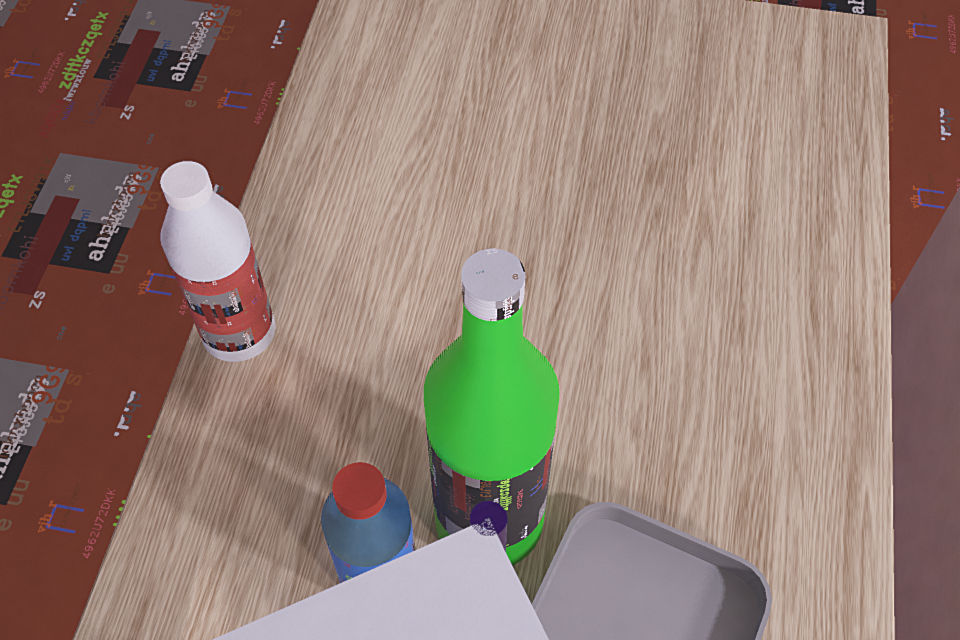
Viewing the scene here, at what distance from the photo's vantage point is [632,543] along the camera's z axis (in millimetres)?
756

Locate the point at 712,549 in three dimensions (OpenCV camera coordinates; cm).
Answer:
(15.4, 15.2, 73.0)

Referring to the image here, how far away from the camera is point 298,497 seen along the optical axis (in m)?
0.778

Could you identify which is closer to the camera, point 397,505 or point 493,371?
point 493,371

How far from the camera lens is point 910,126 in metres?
1.798

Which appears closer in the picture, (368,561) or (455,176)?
(368,561)

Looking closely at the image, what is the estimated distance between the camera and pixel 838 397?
0.820 metres

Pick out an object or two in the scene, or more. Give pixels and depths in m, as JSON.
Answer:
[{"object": "bottle", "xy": [491, 409], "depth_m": 0.574}]

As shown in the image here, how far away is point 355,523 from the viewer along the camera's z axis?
24.98 inches

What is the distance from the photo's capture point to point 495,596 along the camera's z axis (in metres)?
0.229

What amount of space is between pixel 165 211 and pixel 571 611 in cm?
117.7

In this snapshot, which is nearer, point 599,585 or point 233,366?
point 599,585

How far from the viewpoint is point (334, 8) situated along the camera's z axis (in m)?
1.042

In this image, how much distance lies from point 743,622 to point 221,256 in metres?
0.423

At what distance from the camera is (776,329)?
0.852 m

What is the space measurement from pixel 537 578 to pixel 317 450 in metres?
0.184

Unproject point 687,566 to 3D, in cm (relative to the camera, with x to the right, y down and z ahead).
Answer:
(14.1, 16.8, 74.8)

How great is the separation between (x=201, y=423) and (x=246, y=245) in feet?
0.484
